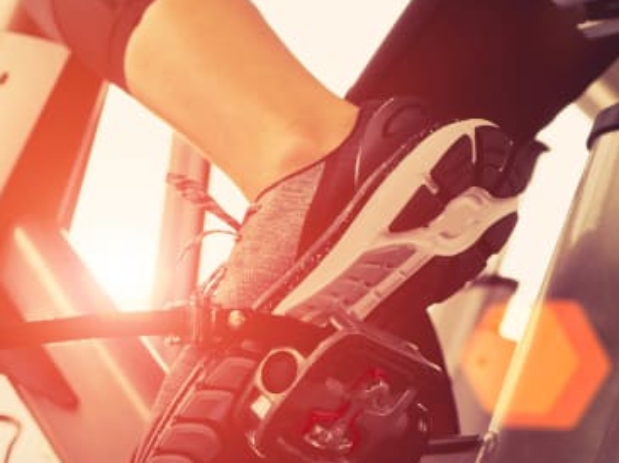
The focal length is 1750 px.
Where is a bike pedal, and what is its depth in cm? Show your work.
Location: (334, 402)
Edge pixels: (251, 443), (424, 357)
Size in pixels = sqrt((424 - 251)^2 + (443 - 357)^2) = 193 px
Physical size: about 9.1 cm
Depth = focal length * physical size / size in pixels = 1750 * 9.1 / 193 = 82.5 cm
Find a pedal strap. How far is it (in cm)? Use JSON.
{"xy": [128, 324], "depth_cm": 86.9}
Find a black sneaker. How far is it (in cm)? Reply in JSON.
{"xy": [319, 275], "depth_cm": 86.9}
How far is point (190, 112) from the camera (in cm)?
96.7
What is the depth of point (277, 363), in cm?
83.0
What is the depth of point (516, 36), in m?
1.16
